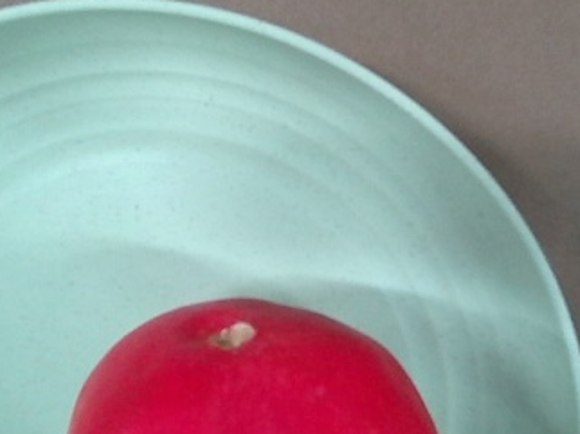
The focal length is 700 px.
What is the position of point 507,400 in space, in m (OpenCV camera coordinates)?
(0.055, 0.046, 0.173)

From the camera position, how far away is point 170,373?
12.1cm

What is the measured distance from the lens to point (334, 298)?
0.594 ft

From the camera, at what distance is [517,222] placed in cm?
15.4

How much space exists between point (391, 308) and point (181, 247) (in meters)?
0.057

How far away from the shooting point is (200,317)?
0.444 ft

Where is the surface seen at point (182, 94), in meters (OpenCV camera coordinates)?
(-0.026, -0.030, 0.170)

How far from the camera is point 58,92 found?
0.171m

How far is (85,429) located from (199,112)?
0.081 metres

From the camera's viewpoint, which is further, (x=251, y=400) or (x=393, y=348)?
(x=393, y=348)

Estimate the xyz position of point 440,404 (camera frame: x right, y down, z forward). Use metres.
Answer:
(0.040, 0.049, 0.181)

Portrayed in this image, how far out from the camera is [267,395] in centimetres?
11.7

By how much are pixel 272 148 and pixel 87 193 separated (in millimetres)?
50

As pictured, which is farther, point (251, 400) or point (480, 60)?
point (480, 60)

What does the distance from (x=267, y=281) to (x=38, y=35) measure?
0.081 meters

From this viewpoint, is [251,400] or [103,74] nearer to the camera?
[251,400]

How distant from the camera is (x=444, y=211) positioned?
165mm

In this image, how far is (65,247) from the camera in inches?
7.29

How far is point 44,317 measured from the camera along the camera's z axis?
0.189 metres

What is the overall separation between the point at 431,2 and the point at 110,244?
102 millimetres

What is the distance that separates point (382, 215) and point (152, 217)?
59 millimetres
